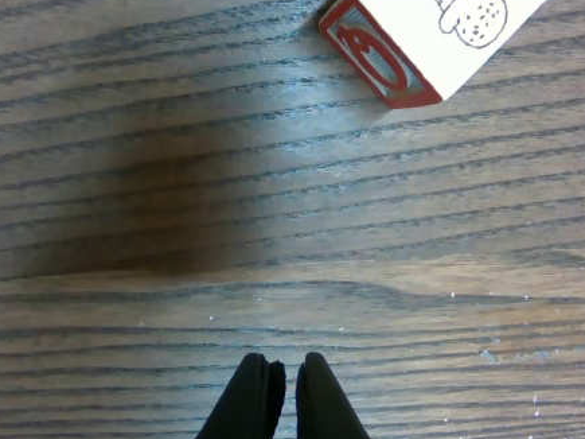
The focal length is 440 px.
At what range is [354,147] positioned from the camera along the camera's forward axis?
11.9 cm

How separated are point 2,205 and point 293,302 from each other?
0.08 metres

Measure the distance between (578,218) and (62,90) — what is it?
149 mm

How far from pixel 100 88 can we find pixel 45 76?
0.043ft

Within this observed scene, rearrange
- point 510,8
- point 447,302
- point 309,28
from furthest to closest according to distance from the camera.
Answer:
point 447,302, point 309,28, point 510,8

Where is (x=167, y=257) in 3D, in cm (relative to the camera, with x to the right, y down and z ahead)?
(-3.4, 1.0, 11.6)

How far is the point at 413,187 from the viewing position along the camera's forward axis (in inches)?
4.86

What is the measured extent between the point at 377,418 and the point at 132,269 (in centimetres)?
8.7

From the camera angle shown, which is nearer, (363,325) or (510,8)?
(510,8)

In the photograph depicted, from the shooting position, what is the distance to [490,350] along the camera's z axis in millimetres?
137

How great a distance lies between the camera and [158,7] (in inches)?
4.14

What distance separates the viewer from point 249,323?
4.86 inches

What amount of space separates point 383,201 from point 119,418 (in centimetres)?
9.8

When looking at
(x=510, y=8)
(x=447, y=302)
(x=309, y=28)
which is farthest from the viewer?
(x=447, y=302)

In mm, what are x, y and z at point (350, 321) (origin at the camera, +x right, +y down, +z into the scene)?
(17, 30, 128)

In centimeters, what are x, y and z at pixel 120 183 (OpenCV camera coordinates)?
(-4.4, -0.9, 11.1)

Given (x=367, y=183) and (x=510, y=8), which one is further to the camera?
(x=367, y=183)

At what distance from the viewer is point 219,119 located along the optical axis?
0.368 ft

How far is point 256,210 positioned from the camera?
118mm

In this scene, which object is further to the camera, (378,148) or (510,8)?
(378,148)

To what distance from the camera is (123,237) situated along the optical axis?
0.11 meters

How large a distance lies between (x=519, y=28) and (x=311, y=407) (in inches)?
4.42

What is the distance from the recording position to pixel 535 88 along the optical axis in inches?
4.86
